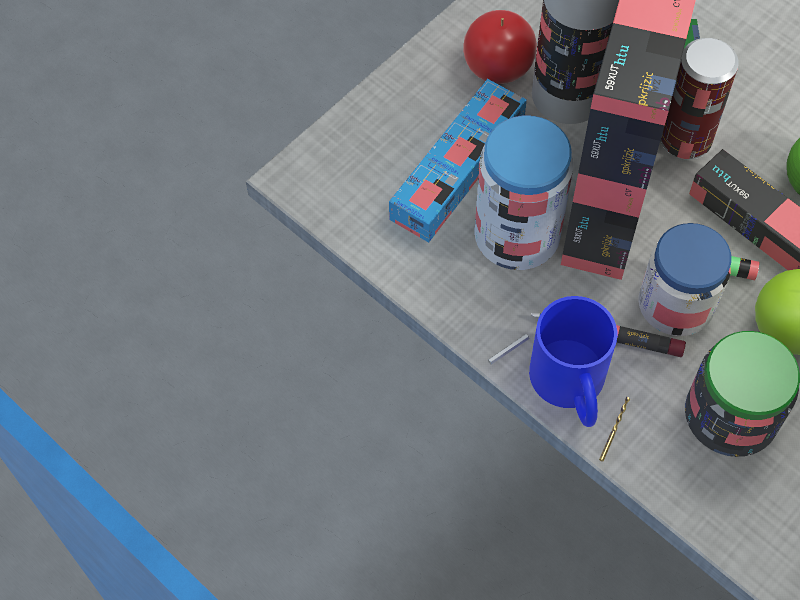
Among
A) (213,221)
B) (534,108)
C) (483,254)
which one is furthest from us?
(213,221)

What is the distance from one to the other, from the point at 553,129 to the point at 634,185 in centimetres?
9.5

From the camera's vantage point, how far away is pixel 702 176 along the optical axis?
52.39 inches

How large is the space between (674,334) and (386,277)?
27.7cm

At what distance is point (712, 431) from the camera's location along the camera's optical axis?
120.5 cm

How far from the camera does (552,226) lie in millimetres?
1268

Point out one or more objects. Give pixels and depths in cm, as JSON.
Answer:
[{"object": "box", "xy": [624, 132], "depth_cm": 111.7}, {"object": "can", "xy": [699, 97], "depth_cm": 129.0}]

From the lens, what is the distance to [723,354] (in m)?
1.179

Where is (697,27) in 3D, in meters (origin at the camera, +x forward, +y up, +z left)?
(1.426, 0.282, -0.308)

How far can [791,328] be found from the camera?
1231mm

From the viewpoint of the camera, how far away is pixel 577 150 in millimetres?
1392

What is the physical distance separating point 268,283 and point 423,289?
104.6 centimetres

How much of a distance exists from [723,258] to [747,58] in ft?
1.049

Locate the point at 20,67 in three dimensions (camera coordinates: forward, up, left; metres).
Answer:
(2.553, 0.431, 0.703)

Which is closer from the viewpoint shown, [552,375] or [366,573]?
[552,375]

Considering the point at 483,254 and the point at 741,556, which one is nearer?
the point at 741,556

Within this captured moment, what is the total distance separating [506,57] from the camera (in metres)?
1.377

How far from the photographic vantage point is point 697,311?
124.4 centimetres
